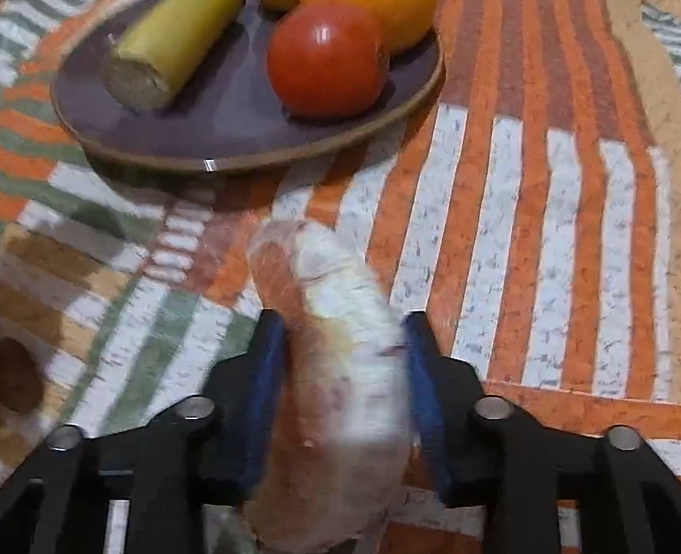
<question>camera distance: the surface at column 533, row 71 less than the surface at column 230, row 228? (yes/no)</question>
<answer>no</answer>
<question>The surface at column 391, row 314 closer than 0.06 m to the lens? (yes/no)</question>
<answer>no</answer>
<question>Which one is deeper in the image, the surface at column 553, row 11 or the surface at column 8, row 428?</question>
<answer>surface at column 553, row 11</answer>
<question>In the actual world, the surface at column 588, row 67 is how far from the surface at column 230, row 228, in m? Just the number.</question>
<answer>0.191</answer>
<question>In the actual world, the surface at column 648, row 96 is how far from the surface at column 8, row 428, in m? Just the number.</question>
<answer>0.314</answer>
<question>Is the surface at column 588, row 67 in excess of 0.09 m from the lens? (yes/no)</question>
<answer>yes</answer>
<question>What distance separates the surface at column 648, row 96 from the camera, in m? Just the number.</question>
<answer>0.169</answer>
